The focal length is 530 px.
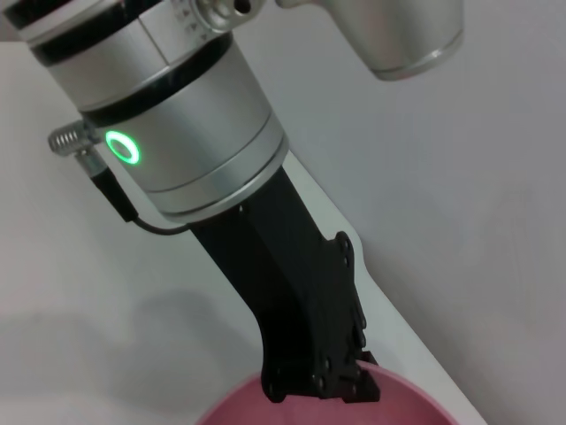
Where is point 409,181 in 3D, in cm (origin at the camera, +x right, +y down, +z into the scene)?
(10.5, -2.8, 46.6)

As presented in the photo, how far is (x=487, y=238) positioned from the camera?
0.413 meters

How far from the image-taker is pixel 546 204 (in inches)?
14.42

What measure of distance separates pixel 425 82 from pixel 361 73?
7.6cm

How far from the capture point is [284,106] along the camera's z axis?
59.4cm

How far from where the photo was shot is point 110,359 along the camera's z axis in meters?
0.373

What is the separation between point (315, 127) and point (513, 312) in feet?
0.868

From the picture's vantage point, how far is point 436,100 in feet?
1.393

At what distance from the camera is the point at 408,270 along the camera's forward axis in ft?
1.614

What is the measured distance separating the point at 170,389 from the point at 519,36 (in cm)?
33.4

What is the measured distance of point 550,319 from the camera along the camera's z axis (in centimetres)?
38.3

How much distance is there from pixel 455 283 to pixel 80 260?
30.5 centimetres

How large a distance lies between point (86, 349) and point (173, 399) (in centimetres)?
7.0

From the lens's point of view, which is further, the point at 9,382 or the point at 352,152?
the point at 352,152

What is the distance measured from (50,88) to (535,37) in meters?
0.458

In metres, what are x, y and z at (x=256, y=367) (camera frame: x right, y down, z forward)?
(-0.024, 0.115, 0.402)

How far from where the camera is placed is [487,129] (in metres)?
0.392

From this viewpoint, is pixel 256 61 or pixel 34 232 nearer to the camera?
pixel 34 232

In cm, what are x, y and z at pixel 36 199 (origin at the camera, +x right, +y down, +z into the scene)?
(-21.1, -1.2, 45.2)

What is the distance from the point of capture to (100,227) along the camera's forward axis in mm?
451
